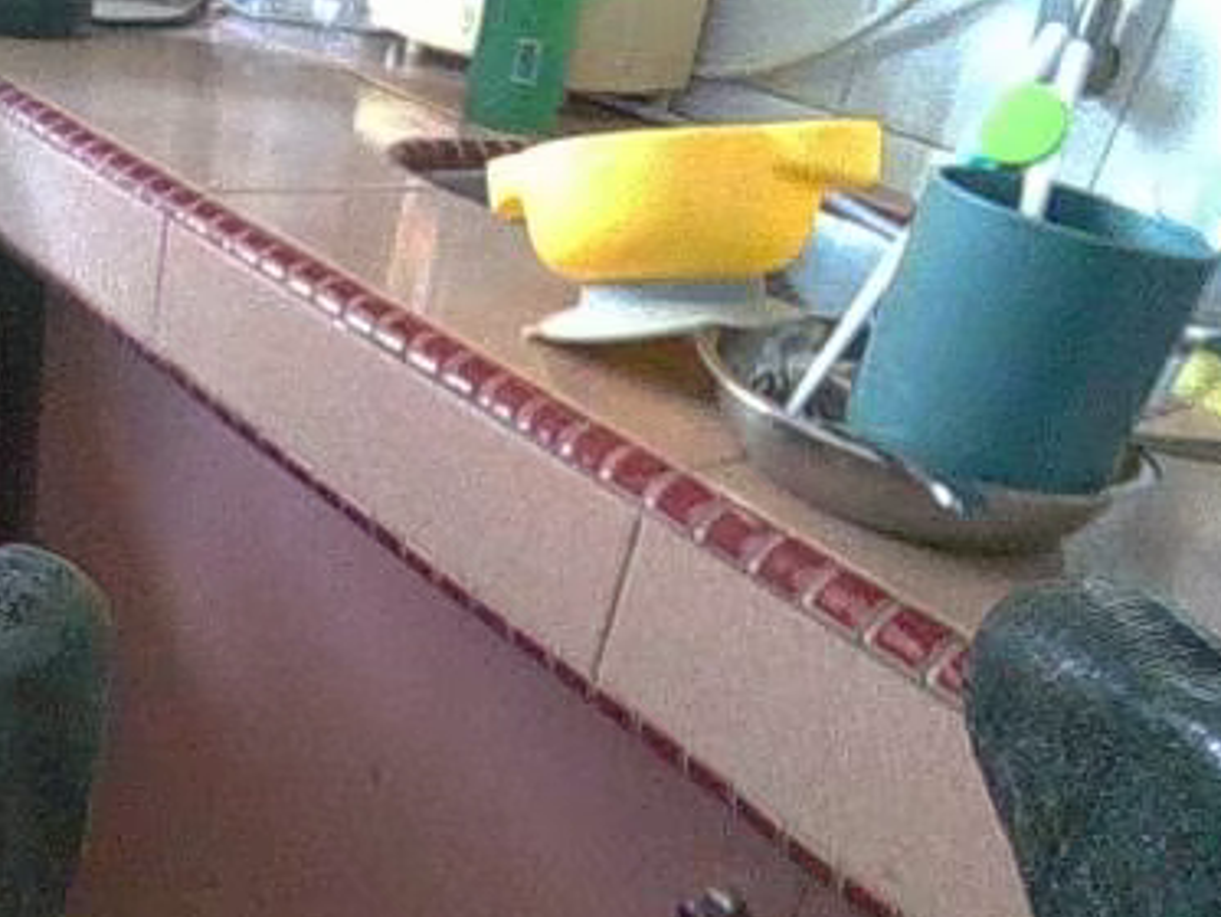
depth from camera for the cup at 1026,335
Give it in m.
about 0.340 m

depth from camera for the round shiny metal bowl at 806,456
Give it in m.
about 0.370 m

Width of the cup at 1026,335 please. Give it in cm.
about 7.2 cm

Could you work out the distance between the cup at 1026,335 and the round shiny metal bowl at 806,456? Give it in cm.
about 6.4 cm

